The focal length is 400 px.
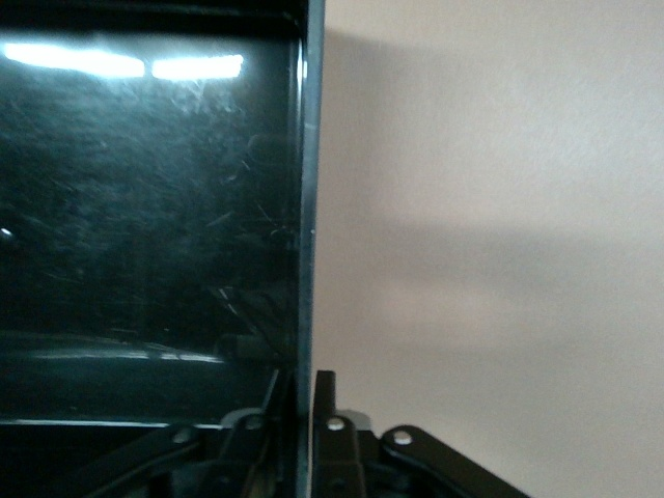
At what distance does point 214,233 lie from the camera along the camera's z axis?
8.10 inches

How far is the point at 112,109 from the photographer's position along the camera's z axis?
0.190 metres

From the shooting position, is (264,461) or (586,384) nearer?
(264,461)

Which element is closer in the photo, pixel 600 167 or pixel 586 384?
pixel 600 167

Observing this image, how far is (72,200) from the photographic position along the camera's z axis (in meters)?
0.201

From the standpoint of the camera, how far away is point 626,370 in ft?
0.764

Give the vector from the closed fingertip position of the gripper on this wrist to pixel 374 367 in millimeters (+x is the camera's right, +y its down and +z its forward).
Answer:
(33, 7, 64)

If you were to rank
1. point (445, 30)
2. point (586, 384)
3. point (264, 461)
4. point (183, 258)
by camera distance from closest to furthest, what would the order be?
point (264, 461), point (445, 30), point (183, 258), point (586, 384)

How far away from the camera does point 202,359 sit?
0.213m

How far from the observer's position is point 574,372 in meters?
0.232

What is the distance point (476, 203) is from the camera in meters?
0.207

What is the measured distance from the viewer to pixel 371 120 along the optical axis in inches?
7.73

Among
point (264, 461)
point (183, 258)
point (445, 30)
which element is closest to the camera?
point (264, 461)

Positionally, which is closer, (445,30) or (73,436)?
(445,30)

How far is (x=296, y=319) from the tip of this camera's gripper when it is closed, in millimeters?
52

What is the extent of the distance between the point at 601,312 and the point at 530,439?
0.088 metres

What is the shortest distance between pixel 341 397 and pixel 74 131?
197 mm

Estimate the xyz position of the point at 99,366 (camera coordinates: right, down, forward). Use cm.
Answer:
(-12.7, 6.3, 21.5)

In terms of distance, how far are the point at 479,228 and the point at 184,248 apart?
0.507ft

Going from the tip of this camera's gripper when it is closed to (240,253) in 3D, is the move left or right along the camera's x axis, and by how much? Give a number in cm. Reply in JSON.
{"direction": "left", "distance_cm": 3.8}

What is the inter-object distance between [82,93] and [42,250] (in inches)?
3.27

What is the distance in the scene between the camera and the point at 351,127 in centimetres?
19.7

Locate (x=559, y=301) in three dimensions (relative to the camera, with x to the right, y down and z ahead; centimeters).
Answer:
(12.5, 2.8, 22.1)

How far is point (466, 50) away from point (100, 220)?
0.200m

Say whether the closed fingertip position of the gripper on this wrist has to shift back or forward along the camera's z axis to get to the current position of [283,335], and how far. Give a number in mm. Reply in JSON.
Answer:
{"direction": "forward", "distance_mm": 48}

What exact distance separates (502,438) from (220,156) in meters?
0.229

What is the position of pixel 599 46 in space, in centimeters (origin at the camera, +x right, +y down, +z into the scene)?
(12.7, -9.8, 19.1)
